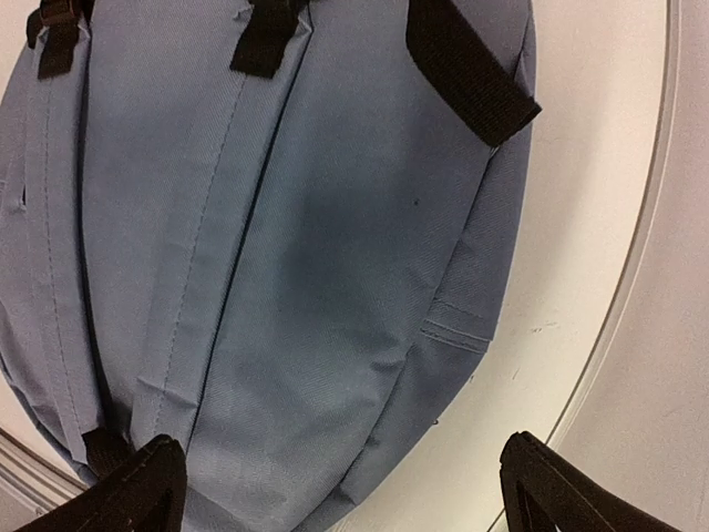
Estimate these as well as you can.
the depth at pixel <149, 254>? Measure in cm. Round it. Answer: Approximately 18 cm.
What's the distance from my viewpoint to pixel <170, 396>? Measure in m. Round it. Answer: Looks like 0.19 m.
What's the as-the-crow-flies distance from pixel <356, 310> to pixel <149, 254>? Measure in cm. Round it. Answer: Straight line: 11 cm.
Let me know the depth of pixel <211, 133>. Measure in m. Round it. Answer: Roughly 0.17 m from the viewpoint.
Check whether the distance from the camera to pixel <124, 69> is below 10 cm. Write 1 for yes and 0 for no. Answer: 0
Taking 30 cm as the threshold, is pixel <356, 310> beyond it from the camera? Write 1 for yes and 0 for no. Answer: 0
